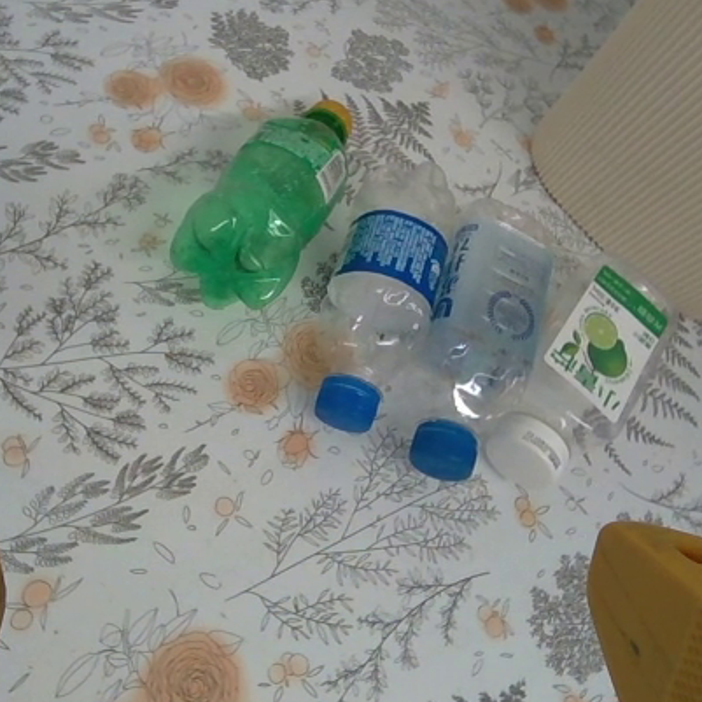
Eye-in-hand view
Which sideways direction, left or right, would not bring the gripper nearer to the blue-capped bottle near column 384, row 282 as the camera sees it?
Answer: left
Looking from the camera, where would a wedge on the green bottle near column 244, row 235 stop it from drifting sideways into the blue-capped bottle near column 384, row 282, left or right?
Answer: right
